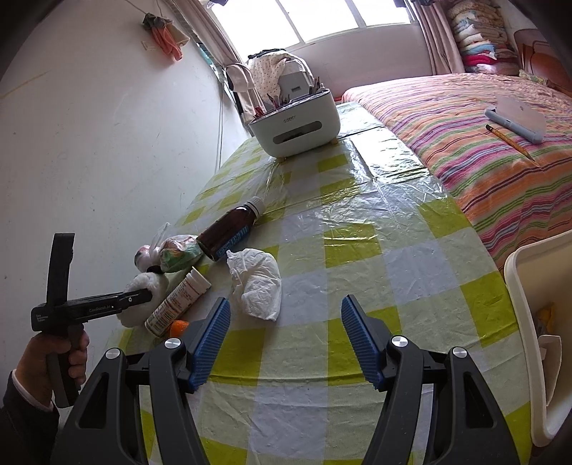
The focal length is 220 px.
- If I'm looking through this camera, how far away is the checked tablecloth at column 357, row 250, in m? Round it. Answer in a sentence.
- The camera sees the checked tablecloth at column 357, row 250 at a depth of 0.21 m.
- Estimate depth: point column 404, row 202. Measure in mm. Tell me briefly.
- Point column 404, row 202 sits 230 mm from the camera.
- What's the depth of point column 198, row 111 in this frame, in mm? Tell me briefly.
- Point column 198, row 111 sits 1030 mm from the camera.
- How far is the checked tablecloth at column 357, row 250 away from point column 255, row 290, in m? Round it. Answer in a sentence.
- The distance from the checked tablecloth at column 357, row 250 to point column 255, row 290 is 0.11 m.
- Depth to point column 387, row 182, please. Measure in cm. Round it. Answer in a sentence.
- From the viewpoint of this photo, point column 387, row 182 is 27 cm away.
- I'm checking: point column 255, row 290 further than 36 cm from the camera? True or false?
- False.
